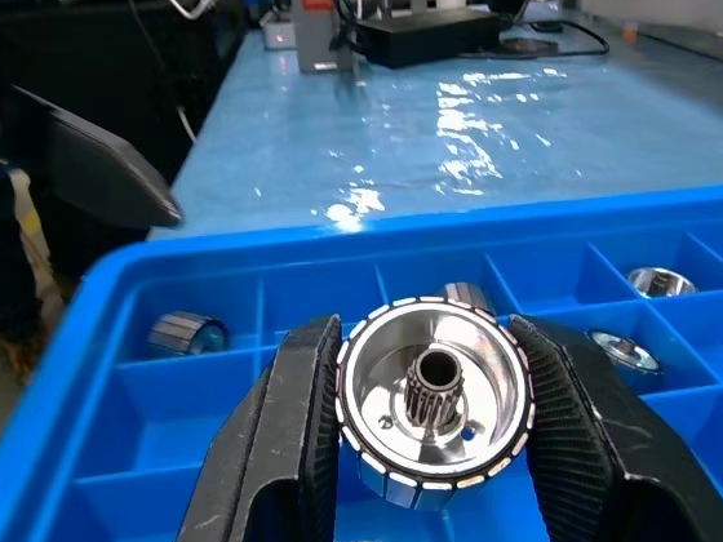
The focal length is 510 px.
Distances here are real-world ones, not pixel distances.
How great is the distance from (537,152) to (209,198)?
0.297 m

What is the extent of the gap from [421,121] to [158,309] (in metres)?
0.403

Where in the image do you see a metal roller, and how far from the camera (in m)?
(433, 398), 0.078 m

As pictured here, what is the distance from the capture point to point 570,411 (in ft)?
0.231

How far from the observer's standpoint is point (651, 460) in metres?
0.060

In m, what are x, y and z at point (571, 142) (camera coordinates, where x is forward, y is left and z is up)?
(0.491, -0.202, 0.124)

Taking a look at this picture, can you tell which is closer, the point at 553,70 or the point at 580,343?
the point at 580,343

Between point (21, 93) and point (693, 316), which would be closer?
point (21, 93)

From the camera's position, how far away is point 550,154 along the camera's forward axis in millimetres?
468

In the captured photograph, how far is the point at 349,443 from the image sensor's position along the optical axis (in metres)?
0.078

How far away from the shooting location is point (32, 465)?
0.144 meters

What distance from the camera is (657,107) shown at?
0.575 m

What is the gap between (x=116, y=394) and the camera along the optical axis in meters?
0.188

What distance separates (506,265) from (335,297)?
8.5cm

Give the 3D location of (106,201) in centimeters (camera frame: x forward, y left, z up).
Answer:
(16.5, 8.3, 2.2)

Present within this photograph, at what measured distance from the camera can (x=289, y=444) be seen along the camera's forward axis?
6.4 centimetres

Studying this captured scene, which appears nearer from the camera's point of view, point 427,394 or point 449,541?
point 427,394

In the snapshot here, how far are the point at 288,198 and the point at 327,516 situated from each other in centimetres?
36.4
